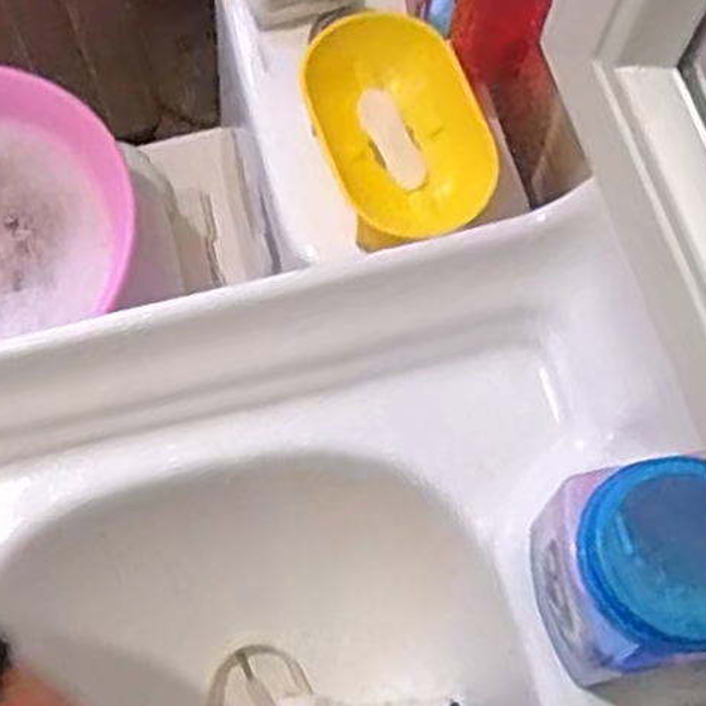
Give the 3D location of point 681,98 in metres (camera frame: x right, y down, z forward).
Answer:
(0.076, -0.060, 0.242)

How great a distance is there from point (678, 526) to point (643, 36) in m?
0.227

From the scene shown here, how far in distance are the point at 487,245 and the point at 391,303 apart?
0.203 feet

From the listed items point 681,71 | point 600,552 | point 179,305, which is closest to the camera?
point 681,71

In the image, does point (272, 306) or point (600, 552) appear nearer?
point (600, 552)

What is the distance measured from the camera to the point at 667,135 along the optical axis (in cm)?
25.2

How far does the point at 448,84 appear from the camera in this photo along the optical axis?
2.030 feet

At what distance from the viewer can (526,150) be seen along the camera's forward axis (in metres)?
0.722

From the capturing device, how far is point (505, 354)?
573 millimetres

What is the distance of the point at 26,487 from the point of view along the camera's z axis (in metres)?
0.555

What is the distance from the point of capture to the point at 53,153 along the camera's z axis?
893 millimetres

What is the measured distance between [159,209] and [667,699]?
0.704 metres

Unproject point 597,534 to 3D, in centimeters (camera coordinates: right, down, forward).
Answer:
(10.1, 7.6, 42.7)

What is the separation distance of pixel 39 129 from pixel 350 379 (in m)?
0.478

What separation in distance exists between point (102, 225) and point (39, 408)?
359 mm

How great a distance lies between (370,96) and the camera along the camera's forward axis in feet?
2.042

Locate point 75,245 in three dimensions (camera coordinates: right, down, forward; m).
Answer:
(-0.244, -0.095, 0.870)

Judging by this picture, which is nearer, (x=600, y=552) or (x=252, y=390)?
(x=600, y=552)

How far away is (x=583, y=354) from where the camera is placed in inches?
22.14

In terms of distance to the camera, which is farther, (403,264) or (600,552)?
(403,264)

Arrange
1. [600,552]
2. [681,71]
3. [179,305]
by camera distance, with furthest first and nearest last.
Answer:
1. [179,305]
2. [600,552]
3. [681,71]

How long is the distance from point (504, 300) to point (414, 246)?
5.9 centimetres

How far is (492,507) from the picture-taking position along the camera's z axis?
560mm
